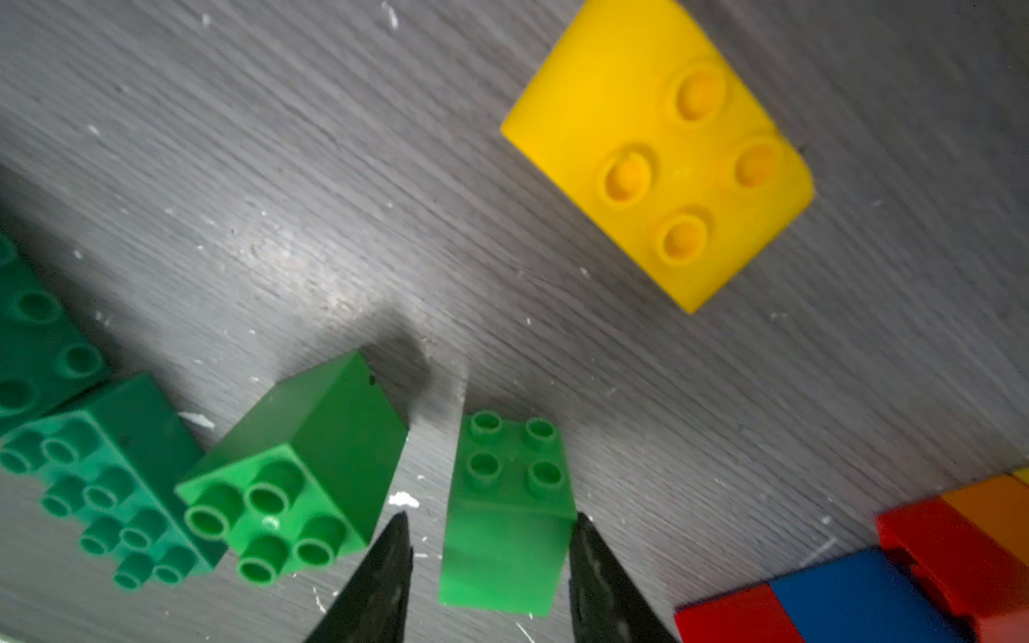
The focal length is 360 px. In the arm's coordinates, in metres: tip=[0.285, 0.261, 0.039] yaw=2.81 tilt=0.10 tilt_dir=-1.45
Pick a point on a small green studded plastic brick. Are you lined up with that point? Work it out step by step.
Small green studded plastic brick: pixel (504, 517)
Going straight down, the gripper lands at: (499, 529)
Offset right in the picture: about 0.002 m
Offset up in the picture: about 0.010 m
Picture right, in the arm's axes = (cos(yaw), sin(yaw)) = (cos(2.81), sin(2.81)) = (-0.946, 0.326)
Picture up, in the arm's axes = (-sin(yaw), cos(yaw)) = (-0.326, -0.946)
Move = offset right * picture right + offset up * picture up = 0.002 * (-0.946, 0.326) + 0.010 * (-0.326, -0.946) = (-0.005, -0.009) m
New position = tip + move = (0.285, 0.261) + (-0.005, -0.009) = (0.280, 0.252) m
Distance to move = sqrt((-0.005)^2 + (-0.009)^2) = 0.010 m
Lined up (within 0.02 m)? 0.010 < 0.02, so yes
